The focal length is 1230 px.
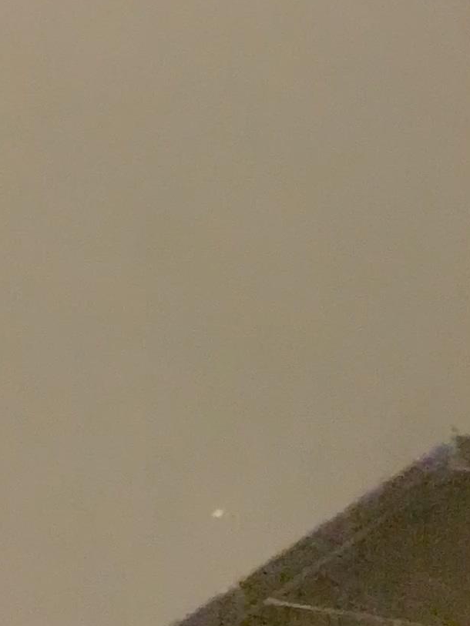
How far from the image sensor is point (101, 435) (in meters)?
1.83

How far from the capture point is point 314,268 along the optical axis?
7.03 ft

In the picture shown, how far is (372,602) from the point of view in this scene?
7.03 feet

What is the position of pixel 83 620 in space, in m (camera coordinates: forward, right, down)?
(1.89, -0.23, 0.46)

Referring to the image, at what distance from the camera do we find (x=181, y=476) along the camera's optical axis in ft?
6.55

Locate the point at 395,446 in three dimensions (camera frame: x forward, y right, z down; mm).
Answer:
(2485, 322, 268)

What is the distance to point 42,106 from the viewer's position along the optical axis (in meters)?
1.61

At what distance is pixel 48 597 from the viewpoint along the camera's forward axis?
182 cm

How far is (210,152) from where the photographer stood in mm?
1874

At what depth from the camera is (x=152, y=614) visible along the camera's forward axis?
79.0 inches

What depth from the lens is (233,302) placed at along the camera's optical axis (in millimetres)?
1992
